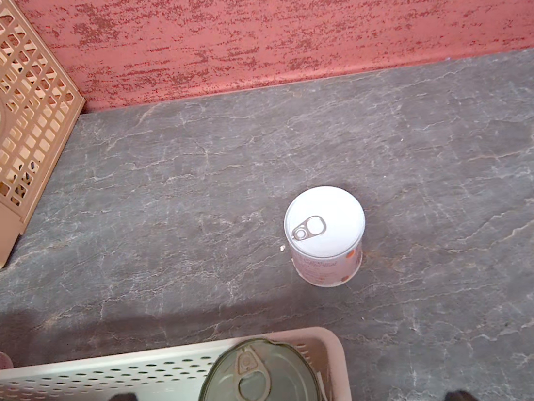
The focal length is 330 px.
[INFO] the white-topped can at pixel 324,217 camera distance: 31 centimetres.
